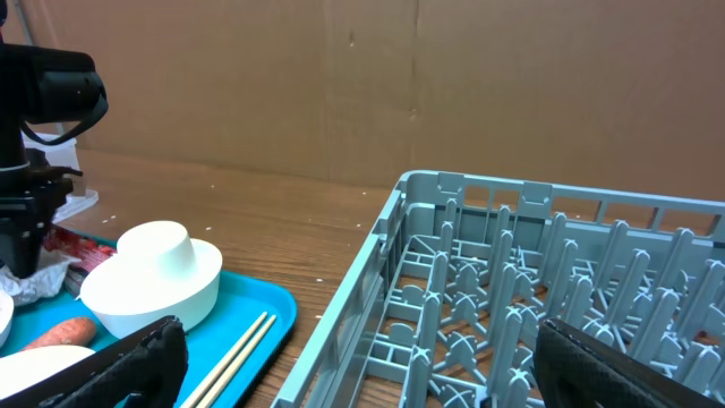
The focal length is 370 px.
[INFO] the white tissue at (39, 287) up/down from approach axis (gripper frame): 0.160 meters down
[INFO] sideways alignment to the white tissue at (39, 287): 0.326 meters to the left
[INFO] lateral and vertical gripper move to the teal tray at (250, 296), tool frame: 0.116 meters to the left, 0.179 meters down
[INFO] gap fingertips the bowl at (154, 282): 0.288 meters
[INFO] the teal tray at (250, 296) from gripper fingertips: 0.320 meters
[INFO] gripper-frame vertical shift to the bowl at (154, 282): 0.125 meters down
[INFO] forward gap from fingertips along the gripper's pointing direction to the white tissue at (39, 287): 0.226 meters
